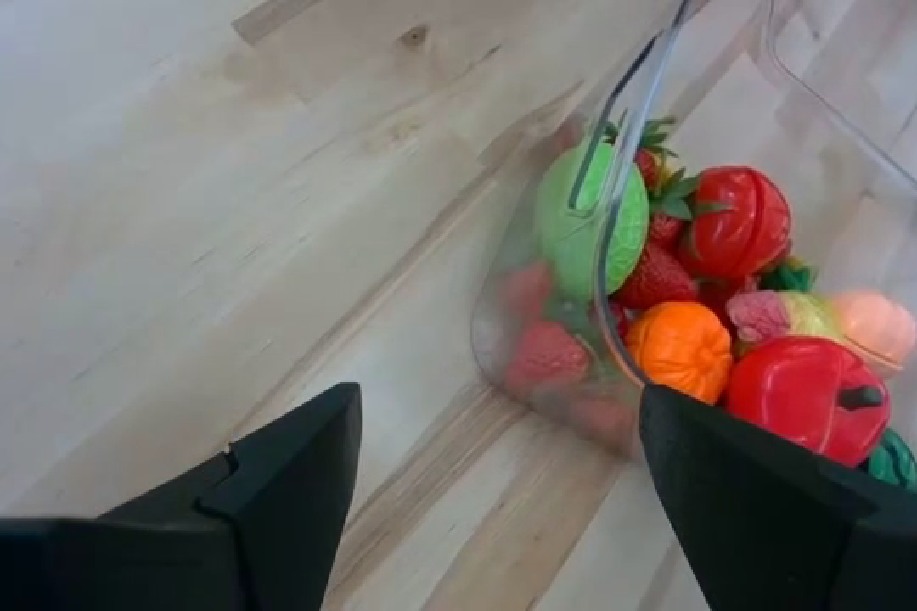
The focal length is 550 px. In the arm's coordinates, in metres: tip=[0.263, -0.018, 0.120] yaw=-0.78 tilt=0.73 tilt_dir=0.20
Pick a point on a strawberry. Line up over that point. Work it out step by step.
Strawberry: pixel (552, 358)
Where the gripper would land: (343, 426)
Gap right in the picture ≈ 0.076 m
Gap up in the picture ≈ 0.027 m
Picture right, in the arm's axes = (cos(yaw), sin(yaw)) = (cos(-0.78), sin(-0.78)) = (0.711, -0.703)
Picture up, in the arm's axes = (-sin(yaw), cos(yaw)) = (0.703, 0.711)
Move = gap right * picture right + gap up * picture up = 0.076 * (0.711, -0.703) + 0.027 * (0.703, 0.711) = (0.073, -0.034) m
Goal = tip + move = (0.263, -0.018) + (0.073, -0.034) = (0.336, -0.052) m
Length of the move = sqrt(0.073^2 + (-0.034)^2) = 0.081 m
Lined up before the move (within 0.02 m)? 0.081 >= 0.02, so no
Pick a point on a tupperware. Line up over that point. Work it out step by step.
Tupperware: pixel (729, 73)
Where the gripper would land: (343, 426)
Gap right in the picture ≈ 0.232 m
Gap up in the picture ≈ 0.219 m
Picture right, in the arm's axes = (cos(yaw), sin(yaw)) = (cos(-0.78), sin(-0.78)) = (0.711, -0.703)
Picture up, in the arm's axes = (-sin(yaw), cos(yaw)) = (0.703, 0.711)
Move = gap right * picture right + gap up * picture up = 0.232 * (0.711, -0.703) + 0.219 * (0.703, 0.711) = (0.319, -0.007) m
Goal = tip + move = (0.263, -0.018) + (0.319, -0.007) = (0.582, -0.025) m
Length of the move = sqrt(0.319^2 + (-0.007)^2) = 0.319 m
Lined up before the move (within 0.02 m)? 0.319 >= 0.02, so no
